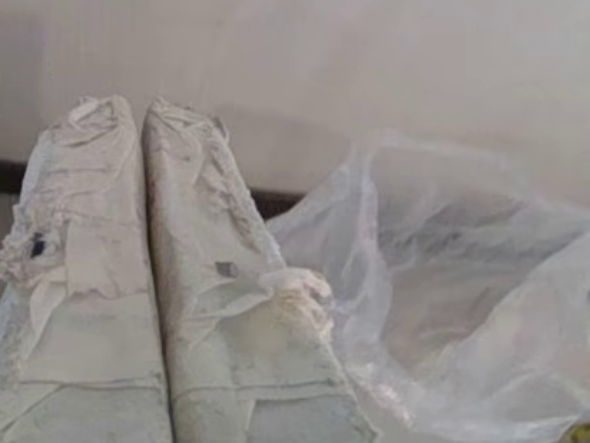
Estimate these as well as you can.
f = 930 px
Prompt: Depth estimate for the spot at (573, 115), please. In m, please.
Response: Close to 0.606 m.

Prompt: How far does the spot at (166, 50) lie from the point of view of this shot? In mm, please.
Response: I'd estimate 531 mm.

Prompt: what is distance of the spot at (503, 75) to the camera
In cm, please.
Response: The spot at (503, 75) sits about 55.7 cm away.

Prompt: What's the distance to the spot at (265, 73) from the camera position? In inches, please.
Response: Roughly 21.9 in.

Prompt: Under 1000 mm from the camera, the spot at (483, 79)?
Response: Yep.

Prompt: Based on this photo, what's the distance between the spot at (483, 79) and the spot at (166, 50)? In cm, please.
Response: approx 17.9 cm

